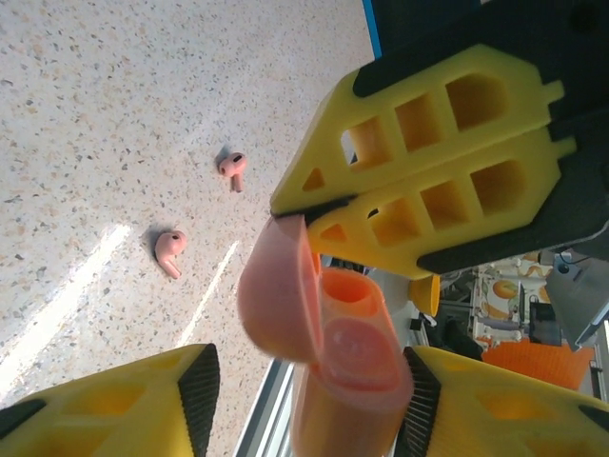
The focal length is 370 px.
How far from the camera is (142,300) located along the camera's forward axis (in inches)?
8.90

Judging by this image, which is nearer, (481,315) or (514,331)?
(514,331)

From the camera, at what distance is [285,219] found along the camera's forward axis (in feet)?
0.291

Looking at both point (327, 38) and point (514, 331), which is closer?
point (327, 38)

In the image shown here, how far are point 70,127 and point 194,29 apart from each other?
0.120 metres

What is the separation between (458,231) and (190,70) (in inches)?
9.16

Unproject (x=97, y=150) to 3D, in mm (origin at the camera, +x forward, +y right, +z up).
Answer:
(198, -112, 42)

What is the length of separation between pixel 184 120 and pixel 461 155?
21.7cm

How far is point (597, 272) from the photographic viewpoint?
31.08 inches

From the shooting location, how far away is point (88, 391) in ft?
0.222

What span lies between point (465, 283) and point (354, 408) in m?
4.030

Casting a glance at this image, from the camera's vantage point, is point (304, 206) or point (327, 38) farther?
point (327, 38)

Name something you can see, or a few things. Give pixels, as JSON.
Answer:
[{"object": "close pink case", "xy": [324, 333]}]

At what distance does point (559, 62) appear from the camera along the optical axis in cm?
6.9

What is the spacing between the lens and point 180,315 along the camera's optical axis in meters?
0.253

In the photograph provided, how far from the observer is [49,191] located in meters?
0.177

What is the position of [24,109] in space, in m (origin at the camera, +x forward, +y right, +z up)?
(0.167, -0.128, 0.054)

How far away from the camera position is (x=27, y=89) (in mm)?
168
